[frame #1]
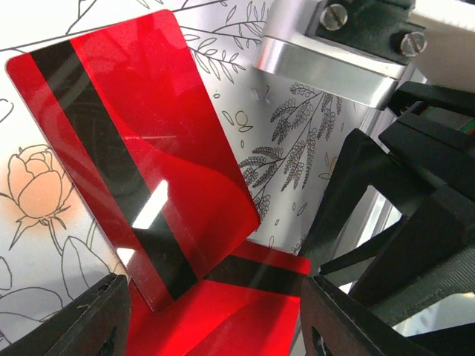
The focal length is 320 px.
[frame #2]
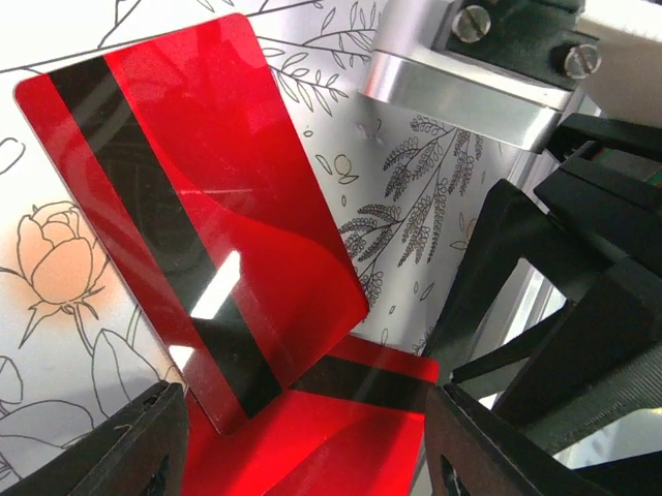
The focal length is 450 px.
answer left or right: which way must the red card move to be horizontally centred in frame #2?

Right.

